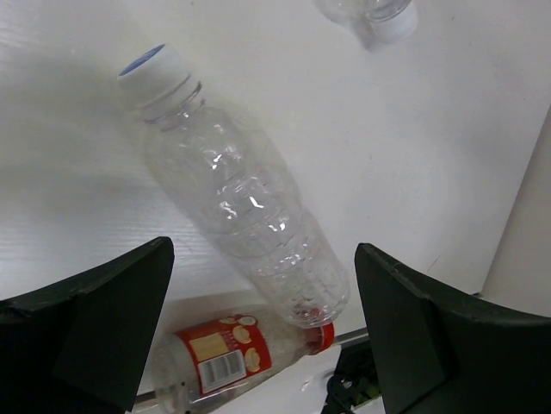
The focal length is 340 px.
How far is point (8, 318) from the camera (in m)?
0.060
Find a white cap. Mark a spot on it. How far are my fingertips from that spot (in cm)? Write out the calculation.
Where the fingertips would meet: pixel (261, 248), depth ≈ 14.9 cm
White cap: pixel (393, 29), depth ≈ 23.2 cm
Ahead = object depth - fingertip depth = 23.2 - 14.9 = 8.3 cm
Right of the fingertips ≈ 8.7 cm
Down from the fingertips ≈ -14.1 cm
Straight-line distance = sqrt(ahead^2 + right^2 + down^2) = sqrt(8.3^2 + 8.7^2 + (-14.1)^2) = 18.5 cm
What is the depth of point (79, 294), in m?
0.083
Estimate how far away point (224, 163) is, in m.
0.222
